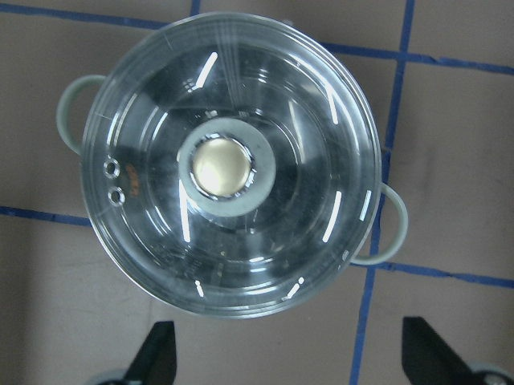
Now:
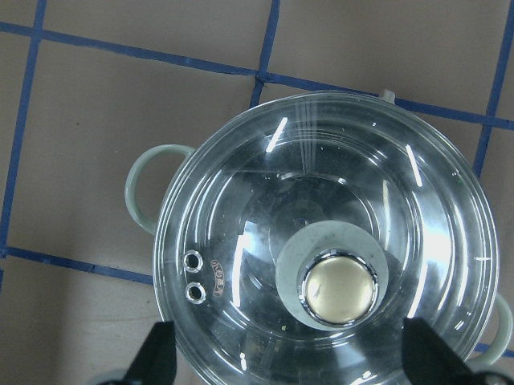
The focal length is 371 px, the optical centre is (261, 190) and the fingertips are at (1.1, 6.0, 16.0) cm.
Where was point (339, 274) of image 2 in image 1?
[220, 152]
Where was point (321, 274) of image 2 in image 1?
[206, 153]
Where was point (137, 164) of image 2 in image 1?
[65, 96]
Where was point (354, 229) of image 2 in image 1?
[242, 125]
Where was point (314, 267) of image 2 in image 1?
[199, 147]
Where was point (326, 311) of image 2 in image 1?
[209, 184]
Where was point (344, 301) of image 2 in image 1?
[225, 175]
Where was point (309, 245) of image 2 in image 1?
[200, 133]
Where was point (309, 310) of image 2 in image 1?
[197, 185]
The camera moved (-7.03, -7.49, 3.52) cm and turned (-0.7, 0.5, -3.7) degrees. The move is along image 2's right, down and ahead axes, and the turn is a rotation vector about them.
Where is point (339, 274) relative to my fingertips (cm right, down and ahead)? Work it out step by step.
Same point in image 1: (220, 152)
Lens distortion: small
With the camera's turn undone = (220, 152) rotated by (0.7, -0.5, 3.7) degrees = (219, 145)
Shift in y = 145 − 274 = -129 px
Pixels from centre = 145 − 190 = -45 px
Depth = (focal length × move down − pixels from centre × move ahead) / shift = (371 × (-7.49) − (-45) × 3.52) / (-129) = (-2778.79 − (-158.4)) / (-129) = -2620.39 / (-129) = 20.3 cm
Right of the camera = (x − centre x) × depth / focal length = (339 − 261) × 20.3 / 371 = 4.3 cm
Down from the camera = (y − centre y) × depth / focal length = (274 − 190) × 20.3 / 371 = 4.6 cm
From the fingertips = (right, down, depth) − fingertips = (4.3, 4.6, 20.3) − (1.1, 6.0, 16.0) = (3.2, -1.4, 4.3) cm
Would closing now pinch that exact spot? no
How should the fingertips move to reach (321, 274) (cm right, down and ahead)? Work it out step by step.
Same point in image 1: (206, 153)
Lens distortion: small
With the camera's turn undone = (206, 153) rotated by (0.7, -0.5, 3.7) degrees = (205, 145)
Shift in y = 145 − 274 = -129 px
Pixels from centre = 145 − 190 = -45 px
Depth = (focal length × move down − pixels from centre × move ahead) / shift = (371 × (-7.49) − (-45) × 3.52) / (-129) = (-2778.79 − (-158.4)) / (-129) = -2620.39 / (-129) = 20.3 cm
Right of the camera = (x − centre x) × depth / focal length = (321 − 261) × 20.3 / 371 = 3.3 cm
Down from the camera = (y − centre y) × depth / focal length = (274 − 190) × 20.3 / 371 = 4.6 cm
From the fingertips = (right, down, depth) − fingertips = (3.3, 4.6, 20.3) − (1.1, 6.0, 16.0) = (2.2, -1.4, 4.3) cm
Would closing now pinch that exact spot? no
